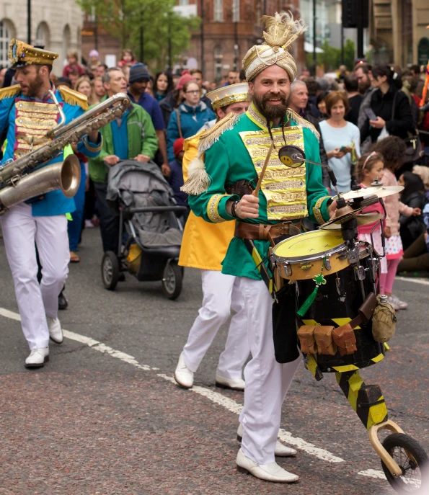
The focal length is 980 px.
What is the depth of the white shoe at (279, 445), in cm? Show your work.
Edge pixels: (236, 430), (294, 456)
True size across the view ≈ 32.8 cm
Apparent size = √((294 - 236)² + (456 - 430)²) = 64 px
Depth = focal length × true size / apparent size = 980 × 32.8 / 64 = 502.2 cm
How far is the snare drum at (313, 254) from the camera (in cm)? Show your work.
Edge pixels: (274, 262), (347, 247)
True size across the view ≈ 32.4 cm
Apparent size = √((347 - 274)² + (262 - 247)²) = 75 px
Depth = focal length × true size / apparent size = 980 × 32.4 / 75 = 423.4 cm
